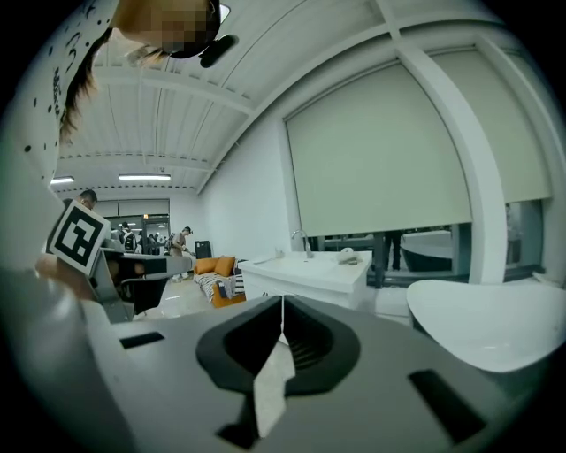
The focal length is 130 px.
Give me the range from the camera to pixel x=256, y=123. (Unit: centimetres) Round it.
Estimated at 172cm.
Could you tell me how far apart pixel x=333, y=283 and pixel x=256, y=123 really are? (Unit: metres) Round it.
I get 2.26m.
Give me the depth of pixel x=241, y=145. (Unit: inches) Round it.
Roughly 80in from the viewpoint.
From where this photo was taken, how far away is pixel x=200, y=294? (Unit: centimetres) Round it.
Maybe 213cm.
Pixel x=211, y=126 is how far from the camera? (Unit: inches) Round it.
Approximately 68in.
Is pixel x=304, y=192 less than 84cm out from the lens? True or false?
false
